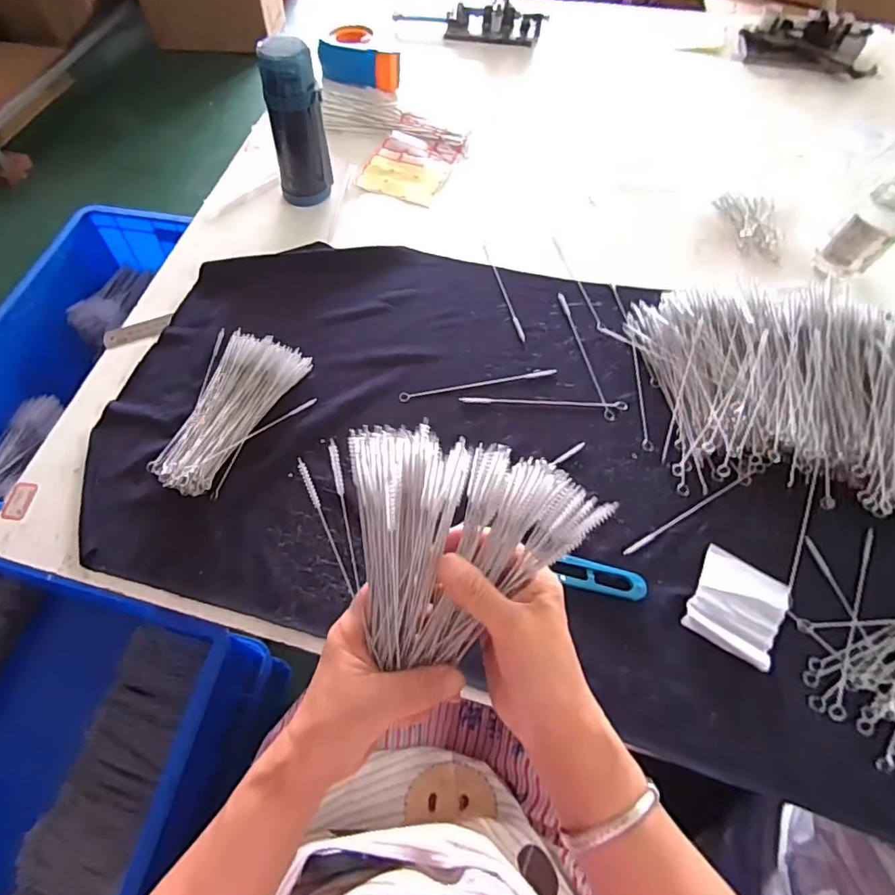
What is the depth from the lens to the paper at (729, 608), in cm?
46.1
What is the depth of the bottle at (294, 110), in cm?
68.8
